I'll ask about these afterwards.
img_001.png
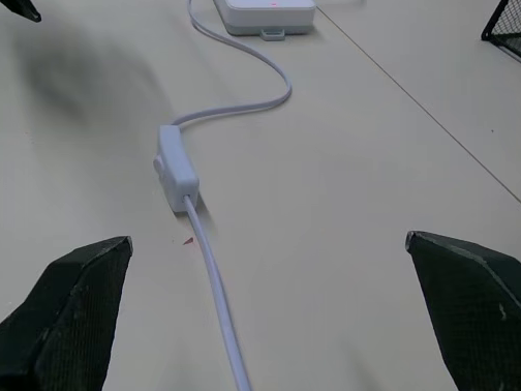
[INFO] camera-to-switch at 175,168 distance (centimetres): 22.7
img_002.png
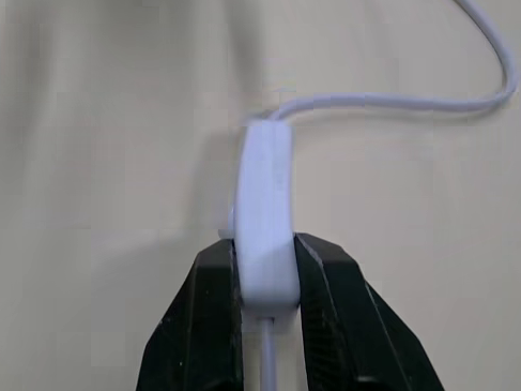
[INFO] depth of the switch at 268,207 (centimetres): 9.8
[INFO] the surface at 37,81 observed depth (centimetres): 15.0
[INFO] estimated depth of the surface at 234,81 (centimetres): 17.0
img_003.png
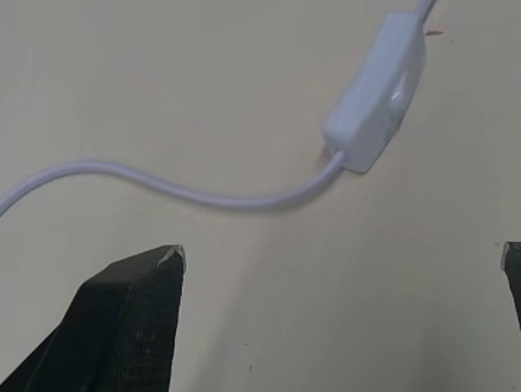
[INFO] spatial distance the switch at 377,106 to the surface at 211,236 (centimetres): 7.2
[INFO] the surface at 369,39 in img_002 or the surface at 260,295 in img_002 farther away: surface at 369,39 in img_002
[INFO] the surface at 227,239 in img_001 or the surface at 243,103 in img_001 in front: surface at 227,239 in img_001
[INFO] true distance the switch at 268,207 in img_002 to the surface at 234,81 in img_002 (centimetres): 8.8
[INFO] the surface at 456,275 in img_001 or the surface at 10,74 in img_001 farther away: surface at 10,74 in img_001
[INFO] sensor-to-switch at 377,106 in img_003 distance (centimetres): 18.8
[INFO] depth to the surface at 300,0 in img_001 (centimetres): 40.6
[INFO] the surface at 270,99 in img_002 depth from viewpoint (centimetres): 16.8
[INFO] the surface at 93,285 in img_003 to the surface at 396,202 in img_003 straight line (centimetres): 13.2
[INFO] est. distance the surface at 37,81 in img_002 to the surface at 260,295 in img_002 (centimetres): 12.3
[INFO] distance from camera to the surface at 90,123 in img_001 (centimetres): 28.0
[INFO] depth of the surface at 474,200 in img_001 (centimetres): 29.5
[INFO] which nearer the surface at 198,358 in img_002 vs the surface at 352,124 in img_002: surface at 198,358 in img_002
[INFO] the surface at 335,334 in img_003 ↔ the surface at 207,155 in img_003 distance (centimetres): 8.7
